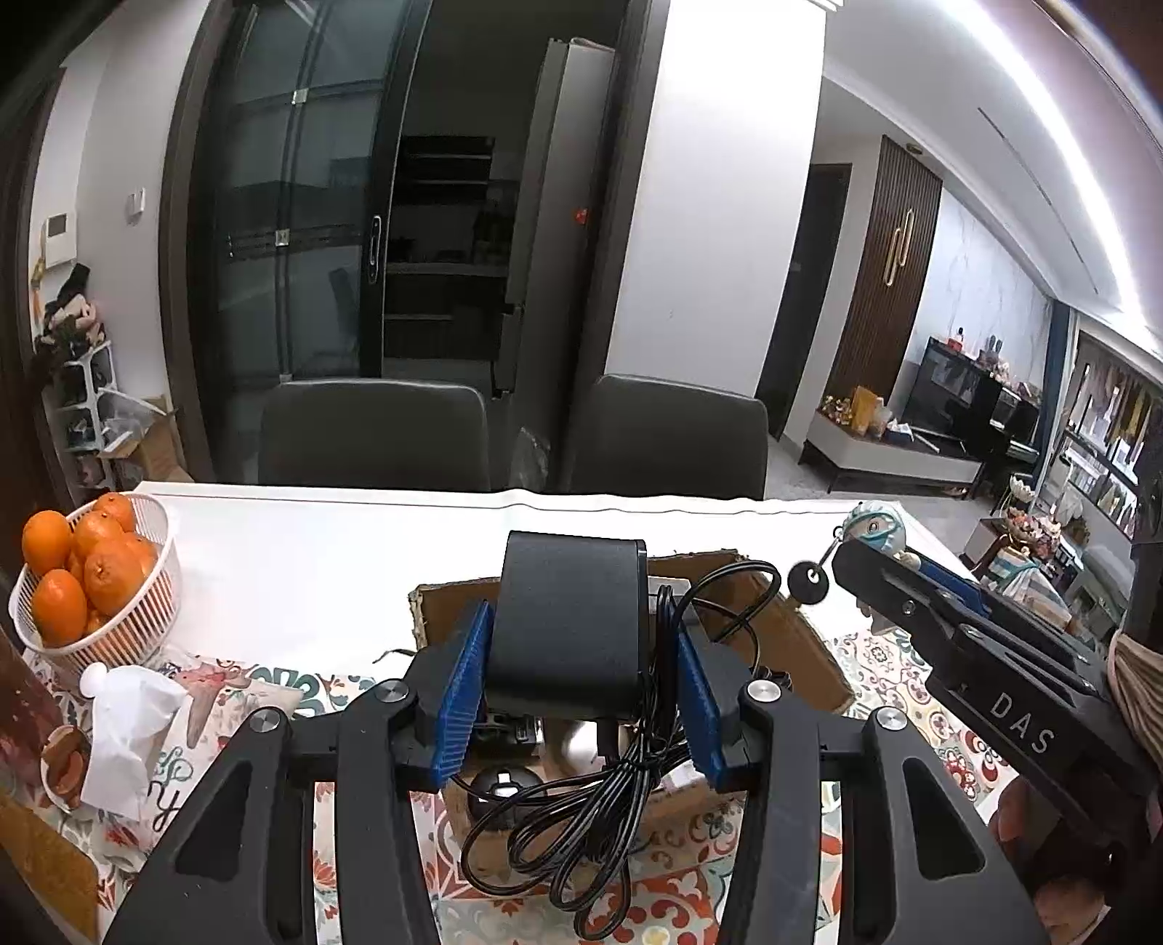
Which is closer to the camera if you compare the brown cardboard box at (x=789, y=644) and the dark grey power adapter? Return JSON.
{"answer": "dark grey power adapter"}
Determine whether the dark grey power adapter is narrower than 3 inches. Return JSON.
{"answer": true}
